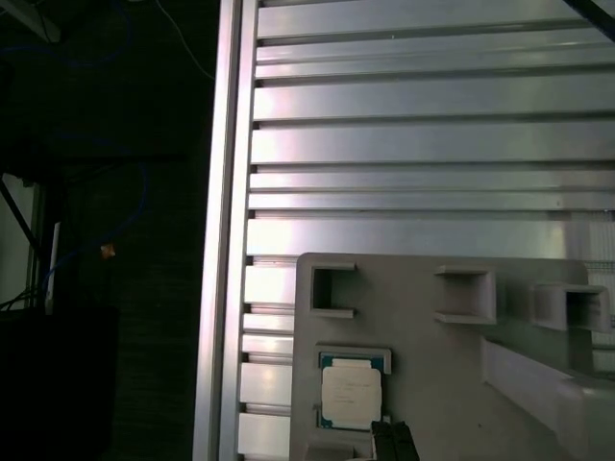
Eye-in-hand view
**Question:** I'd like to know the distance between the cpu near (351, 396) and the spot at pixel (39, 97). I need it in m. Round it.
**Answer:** 1.54 meters

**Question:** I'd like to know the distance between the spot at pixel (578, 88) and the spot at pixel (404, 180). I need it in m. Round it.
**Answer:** 0.15 meters

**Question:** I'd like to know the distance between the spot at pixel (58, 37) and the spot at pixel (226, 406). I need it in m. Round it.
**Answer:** 1.57 meters

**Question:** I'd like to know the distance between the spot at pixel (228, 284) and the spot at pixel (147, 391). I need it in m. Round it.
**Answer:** 1.00 meters

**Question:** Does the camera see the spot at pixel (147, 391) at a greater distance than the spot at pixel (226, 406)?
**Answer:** yes

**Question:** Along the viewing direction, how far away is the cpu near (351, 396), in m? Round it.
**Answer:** 0.28 meters

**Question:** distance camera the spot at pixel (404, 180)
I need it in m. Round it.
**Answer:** 0.31 meters

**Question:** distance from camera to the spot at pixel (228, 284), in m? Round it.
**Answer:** 0.32 meters

